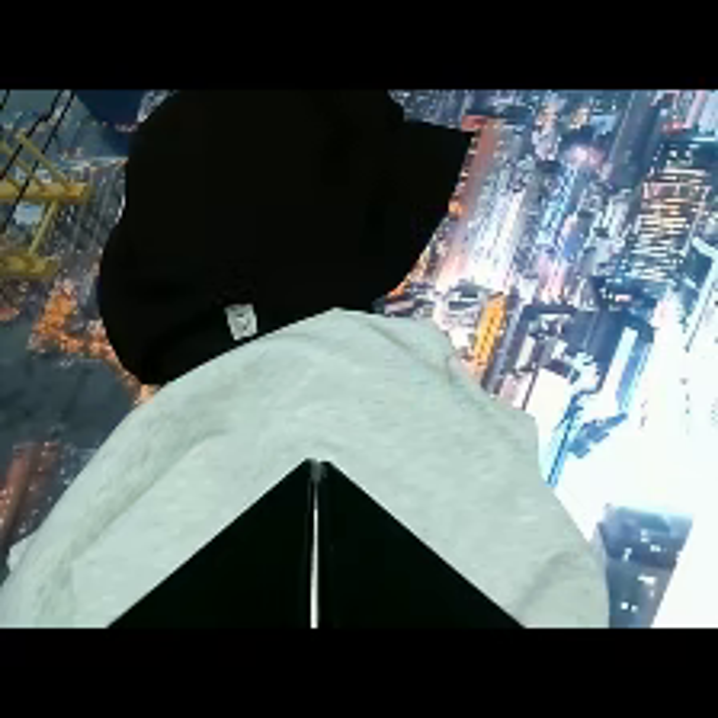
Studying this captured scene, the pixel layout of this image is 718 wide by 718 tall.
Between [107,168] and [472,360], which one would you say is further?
[107,168]

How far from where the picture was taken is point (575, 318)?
1.826 feet

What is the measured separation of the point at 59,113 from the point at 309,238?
48.3cm

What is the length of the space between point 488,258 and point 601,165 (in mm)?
121

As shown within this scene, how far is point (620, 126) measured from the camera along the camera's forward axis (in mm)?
621

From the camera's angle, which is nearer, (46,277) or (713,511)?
(713,511)

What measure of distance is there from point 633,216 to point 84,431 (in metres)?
0.510

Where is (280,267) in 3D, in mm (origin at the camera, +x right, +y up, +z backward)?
(-29, 119, -668)

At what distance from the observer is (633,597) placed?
457mm

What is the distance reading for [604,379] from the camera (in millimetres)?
526

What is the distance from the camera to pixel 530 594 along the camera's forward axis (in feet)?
1.510

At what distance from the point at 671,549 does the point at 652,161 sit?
1.046 feet

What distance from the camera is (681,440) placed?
0.488m

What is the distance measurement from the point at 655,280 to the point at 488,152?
0.201 meters

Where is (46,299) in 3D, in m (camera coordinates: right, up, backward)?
(-0.288, 0.107, -0.797)

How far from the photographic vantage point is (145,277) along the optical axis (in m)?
0.713

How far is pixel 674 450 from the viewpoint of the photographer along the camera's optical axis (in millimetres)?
487

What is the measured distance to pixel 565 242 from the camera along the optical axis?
590mm

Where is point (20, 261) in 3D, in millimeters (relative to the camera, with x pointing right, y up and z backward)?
(-333, 157, -843)

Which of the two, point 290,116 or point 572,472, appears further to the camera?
point 290,116

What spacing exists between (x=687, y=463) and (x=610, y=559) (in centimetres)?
8.2
